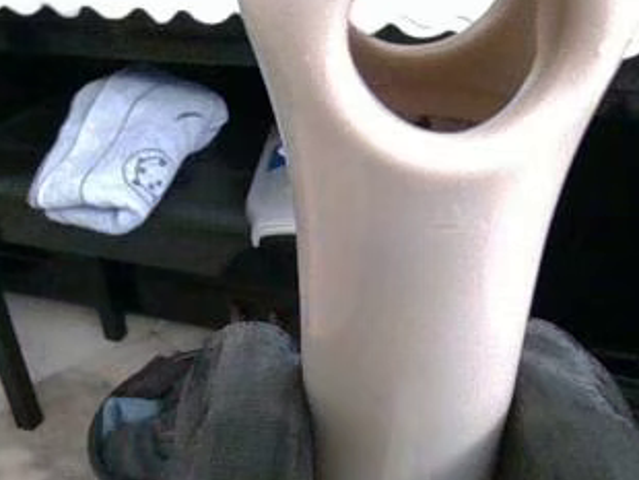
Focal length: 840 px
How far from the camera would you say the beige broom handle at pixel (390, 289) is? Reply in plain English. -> Around 0.069 m.
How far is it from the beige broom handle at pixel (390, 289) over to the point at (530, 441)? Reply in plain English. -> roughly 0.021 m
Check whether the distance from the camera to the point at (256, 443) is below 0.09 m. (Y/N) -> Y
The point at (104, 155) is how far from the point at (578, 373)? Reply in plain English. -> About 0.922 m, straight-line.
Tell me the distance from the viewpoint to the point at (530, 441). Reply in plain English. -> 0.075 m.
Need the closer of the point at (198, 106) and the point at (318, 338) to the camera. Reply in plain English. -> It's the point at (318, 338).
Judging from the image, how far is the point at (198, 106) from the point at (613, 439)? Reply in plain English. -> It's about 0.977 m.
